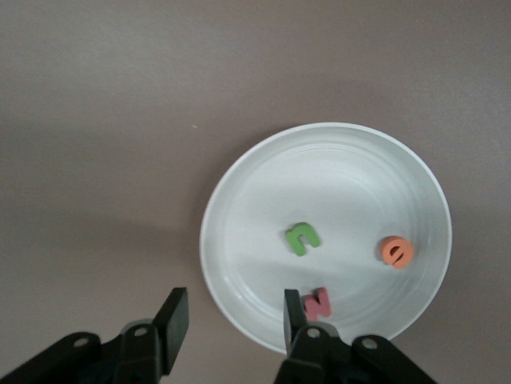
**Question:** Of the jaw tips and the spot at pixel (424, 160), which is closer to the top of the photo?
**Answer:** the spot at pixel (424, 160)

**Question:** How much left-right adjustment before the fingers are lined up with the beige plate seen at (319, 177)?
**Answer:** right 0.062 m

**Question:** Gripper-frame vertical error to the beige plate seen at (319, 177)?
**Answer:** up 0.062 m

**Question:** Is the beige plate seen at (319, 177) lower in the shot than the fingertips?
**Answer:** no

